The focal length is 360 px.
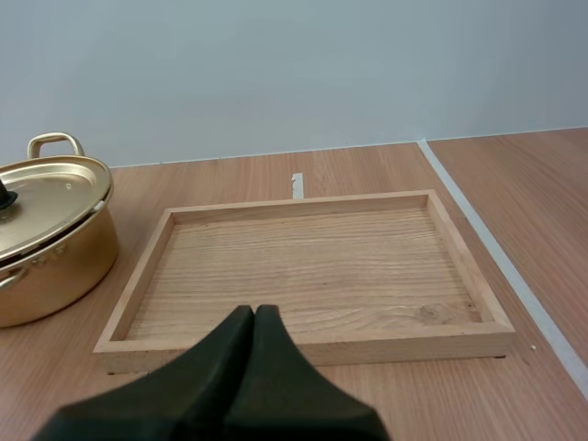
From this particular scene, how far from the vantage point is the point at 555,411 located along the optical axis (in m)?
0.196

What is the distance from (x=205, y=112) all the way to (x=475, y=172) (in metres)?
0.329

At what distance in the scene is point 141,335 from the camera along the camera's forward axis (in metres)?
0.252

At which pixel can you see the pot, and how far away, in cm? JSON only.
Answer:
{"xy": [51, 248], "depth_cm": 24.5}

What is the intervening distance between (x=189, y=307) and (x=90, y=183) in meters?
0.145

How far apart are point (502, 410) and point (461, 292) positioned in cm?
8.1

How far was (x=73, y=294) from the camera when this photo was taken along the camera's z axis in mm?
286

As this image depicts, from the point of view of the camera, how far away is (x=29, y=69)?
0.406 meters

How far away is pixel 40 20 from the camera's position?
14.72 inches

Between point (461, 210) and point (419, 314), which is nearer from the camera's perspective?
point (419, 314)

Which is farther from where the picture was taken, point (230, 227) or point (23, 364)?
point (230, 227)

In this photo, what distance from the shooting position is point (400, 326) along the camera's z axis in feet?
0.789

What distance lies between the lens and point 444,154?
0.439 meters

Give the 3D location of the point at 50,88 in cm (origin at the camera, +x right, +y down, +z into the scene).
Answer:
(-29.3, -16.2, 42.1)

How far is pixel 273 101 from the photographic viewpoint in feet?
1.431

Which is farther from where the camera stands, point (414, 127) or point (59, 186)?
point (414, 127)

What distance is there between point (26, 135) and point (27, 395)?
0.367m

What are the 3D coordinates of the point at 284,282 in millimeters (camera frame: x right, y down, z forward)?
(-9, 46, 282)
